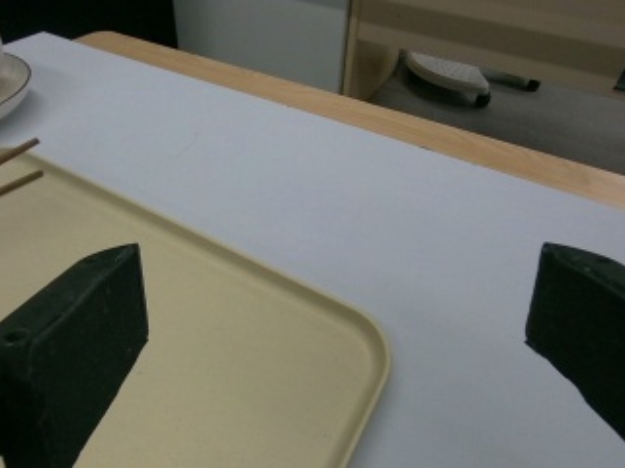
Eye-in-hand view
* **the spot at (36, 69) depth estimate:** 496 mm
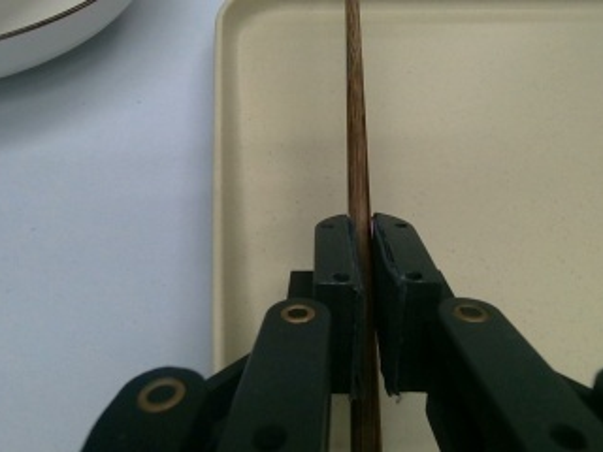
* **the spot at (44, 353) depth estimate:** 110 mm
